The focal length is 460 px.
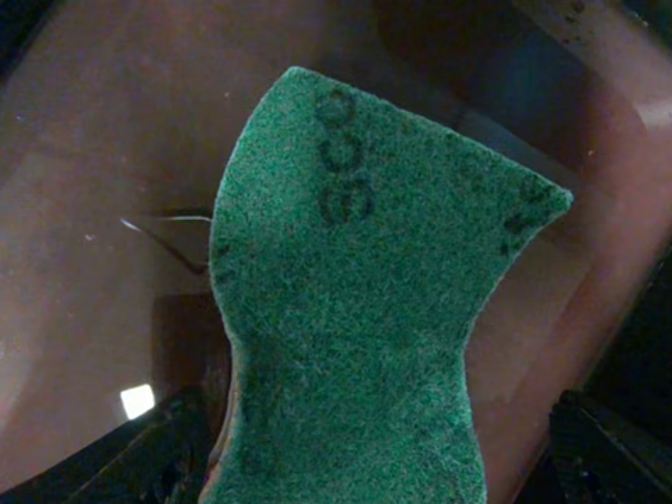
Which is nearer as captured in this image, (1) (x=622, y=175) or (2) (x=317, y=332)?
(2) (x=317, y=332)

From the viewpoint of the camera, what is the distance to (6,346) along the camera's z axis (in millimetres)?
115

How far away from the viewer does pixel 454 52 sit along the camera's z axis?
122 millimetres

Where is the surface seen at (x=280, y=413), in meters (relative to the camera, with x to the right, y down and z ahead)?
(-0.010, 0.029, 0.083)

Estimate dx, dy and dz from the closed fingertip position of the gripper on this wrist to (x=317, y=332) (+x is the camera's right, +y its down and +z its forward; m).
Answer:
(-0.012, -0.020, -0.013)

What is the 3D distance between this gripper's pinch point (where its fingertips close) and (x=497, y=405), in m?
0.056

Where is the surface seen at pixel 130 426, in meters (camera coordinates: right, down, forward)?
(-0.033, 0.028, 0.077)

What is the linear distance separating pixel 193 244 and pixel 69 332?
0.036 m

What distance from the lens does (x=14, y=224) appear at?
0.113 meters

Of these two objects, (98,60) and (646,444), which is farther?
(98,60)

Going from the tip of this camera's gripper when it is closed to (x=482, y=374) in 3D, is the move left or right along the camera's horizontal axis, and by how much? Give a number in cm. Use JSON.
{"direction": "right", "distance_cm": 3.5}

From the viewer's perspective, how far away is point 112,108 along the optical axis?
0.373ft

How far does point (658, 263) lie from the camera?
0.440 ft

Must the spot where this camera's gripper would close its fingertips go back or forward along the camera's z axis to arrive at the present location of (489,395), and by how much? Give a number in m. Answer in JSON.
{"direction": "forward", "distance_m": 0.037}

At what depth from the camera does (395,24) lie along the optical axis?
0.393ft

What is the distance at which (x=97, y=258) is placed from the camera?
0.381ft

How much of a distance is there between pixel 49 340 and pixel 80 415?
0.066 feet

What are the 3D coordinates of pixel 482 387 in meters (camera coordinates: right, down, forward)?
(0.044, 0.040, 0.131)

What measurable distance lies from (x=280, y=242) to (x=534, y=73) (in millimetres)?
94

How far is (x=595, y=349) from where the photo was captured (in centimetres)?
13.5

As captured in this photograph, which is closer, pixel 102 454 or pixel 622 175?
pixel 102 454

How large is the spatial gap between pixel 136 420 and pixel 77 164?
66 mm

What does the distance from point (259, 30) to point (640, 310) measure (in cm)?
13.7

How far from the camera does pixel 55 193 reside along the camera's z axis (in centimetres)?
11.4
